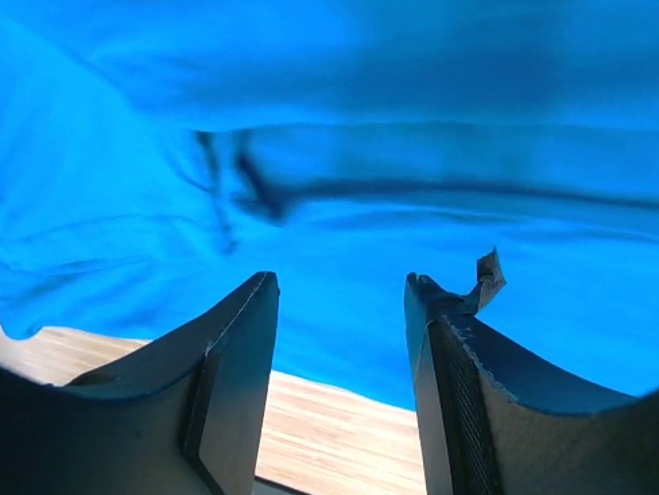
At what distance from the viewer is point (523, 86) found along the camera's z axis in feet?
0.439

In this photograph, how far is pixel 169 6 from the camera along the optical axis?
6.41 inches

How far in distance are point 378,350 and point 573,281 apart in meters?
0.092

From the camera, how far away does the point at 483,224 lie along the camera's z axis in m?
0.169

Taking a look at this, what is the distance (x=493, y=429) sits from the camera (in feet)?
0.214

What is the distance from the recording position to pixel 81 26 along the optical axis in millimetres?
179

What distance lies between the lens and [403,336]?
0.221m

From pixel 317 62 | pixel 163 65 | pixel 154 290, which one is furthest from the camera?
pixel 154 290

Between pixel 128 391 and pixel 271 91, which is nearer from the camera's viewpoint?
pixel 128 391

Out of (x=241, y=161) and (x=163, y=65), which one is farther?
(x=241, y=161)

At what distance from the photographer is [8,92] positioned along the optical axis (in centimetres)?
21.8

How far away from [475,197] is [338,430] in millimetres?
185

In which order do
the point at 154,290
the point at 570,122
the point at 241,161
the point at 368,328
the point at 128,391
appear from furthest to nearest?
the point at 154,290
the point at 368,328
the point at 241,161
the point at 570,122
the point at 128,391

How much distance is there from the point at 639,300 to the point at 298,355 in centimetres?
15.2

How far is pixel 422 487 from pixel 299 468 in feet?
0.297

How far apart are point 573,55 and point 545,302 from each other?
8.7 cm

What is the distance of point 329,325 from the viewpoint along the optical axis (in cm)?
23.6

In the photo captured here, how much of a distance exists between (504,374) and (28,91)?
21.1cm

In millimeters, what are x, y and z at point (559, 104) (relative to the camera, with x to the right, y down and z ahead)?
(60, -37, 132)

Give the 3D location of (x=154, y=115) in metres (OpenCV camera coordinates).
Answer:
(-0.061, -0.046, 0.184)

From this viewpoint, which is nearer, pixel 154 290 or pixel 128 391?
pixel 128 391

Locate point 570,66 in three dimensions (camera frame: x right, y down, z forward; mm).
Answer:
(60, -45, 126)

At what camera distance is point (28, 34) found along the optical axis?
0.192m
